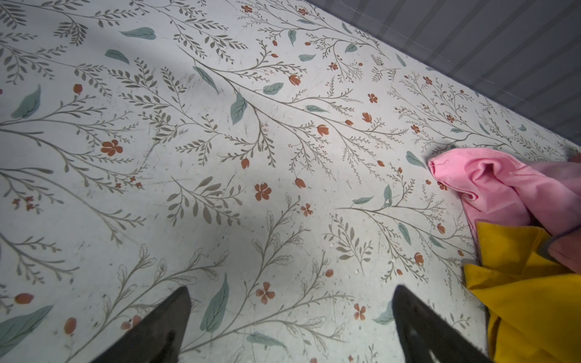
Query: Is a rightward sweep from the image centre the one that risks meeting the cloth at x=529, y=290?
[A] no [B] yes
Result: B
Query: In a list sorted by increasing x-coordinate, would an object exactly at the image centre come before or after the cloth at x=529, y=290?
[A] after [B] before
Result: B
